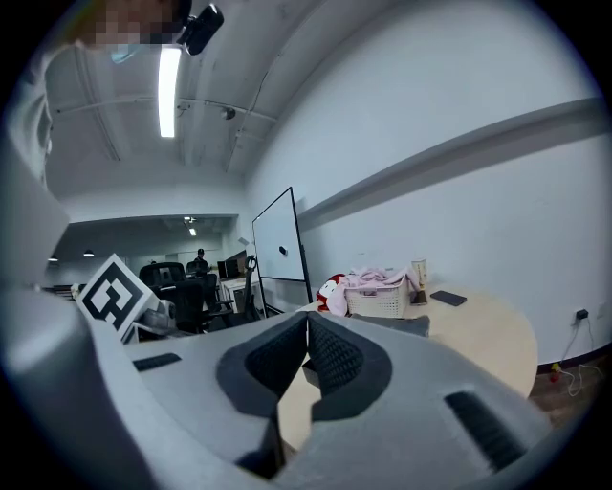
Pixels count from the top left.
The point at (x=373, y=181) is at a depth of three feet.
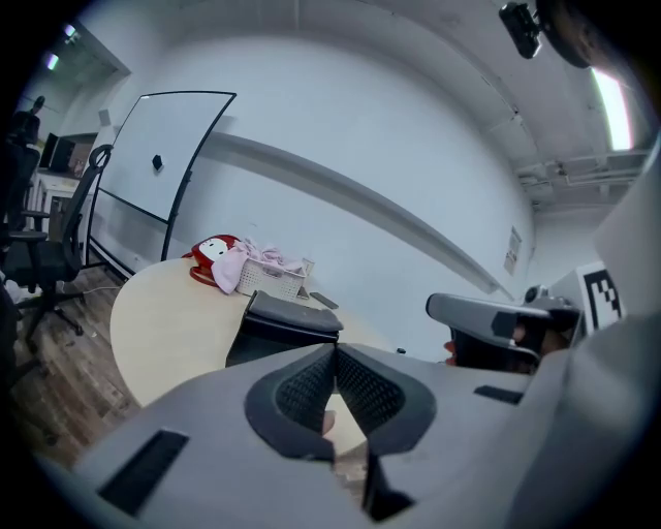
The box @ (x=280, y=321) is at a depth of one foot.
